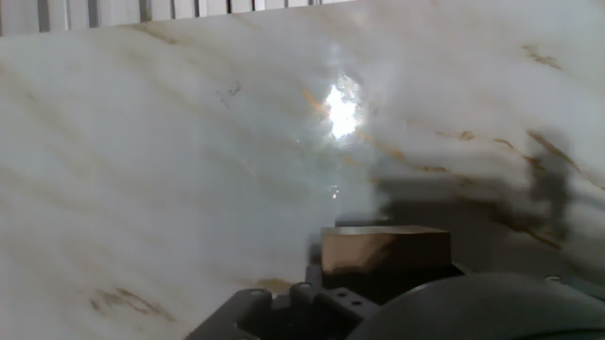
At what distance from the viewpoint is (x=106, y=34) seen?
1.149 ft

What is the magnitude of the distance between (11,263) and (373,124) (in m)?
0.330

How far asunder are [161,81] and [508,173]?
11.03 inches

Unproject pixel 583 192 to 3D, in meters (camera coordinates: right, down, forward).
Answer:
(0.203, 0.015, 0.317)

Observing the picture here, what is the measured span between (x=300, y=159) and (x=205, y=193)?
0.271ft

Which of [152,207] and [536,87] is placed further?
[152,207]

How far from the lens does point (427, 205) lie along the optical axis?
0.329 meters

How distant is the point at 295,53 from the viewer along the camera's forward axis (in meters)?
0.334

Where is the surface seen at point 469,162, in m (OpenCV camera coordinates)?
(0.122, -0.007, 0.325)

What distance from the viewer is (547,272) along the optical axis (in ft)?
1.061

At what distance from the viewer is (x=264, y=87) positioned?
1.109 ft

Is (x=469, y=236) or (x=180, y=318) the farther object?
(x=180, y=318)

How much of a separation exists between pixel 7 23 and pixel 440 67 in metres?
0.360

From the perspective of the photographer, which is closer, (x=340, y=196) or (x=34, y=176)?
(x=340, y=196)

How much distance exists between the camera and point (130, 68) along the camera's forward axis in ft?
1.146

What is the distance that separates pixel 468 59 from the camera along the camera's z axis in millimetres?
320

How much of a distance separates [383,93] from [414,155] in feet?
0.174

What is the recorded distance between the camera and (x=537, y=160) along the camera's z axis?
1.047ft

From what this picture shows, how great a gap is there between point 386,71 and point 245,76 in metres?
0.110

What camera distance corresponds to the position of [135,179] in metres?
0.354

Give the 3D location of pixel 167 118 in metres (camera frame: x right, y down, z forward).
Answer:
(-0.114, -0.043, 0.348)
